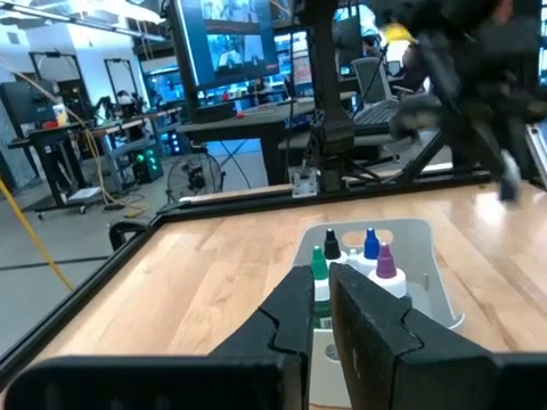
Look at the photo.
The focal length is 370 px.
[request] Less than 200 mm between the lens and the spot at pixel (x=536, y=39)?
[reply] no
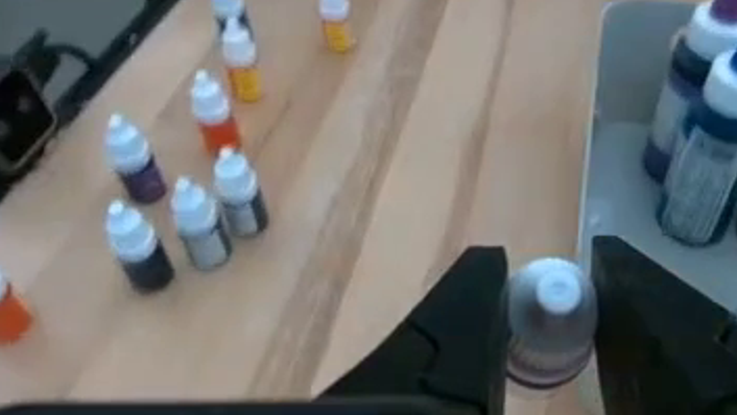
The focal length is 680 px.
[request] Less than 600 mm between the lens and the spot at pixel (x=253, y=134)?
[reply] yes
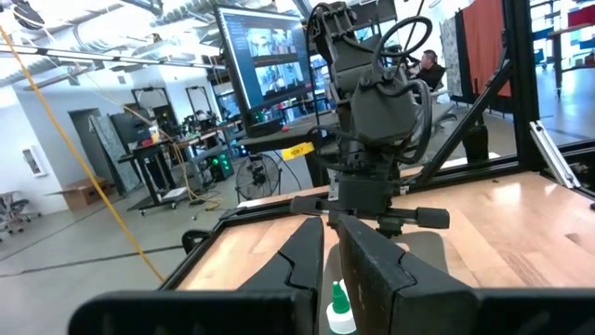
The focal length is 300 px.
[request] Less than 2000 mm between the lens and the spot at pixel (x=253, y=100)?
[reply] yes
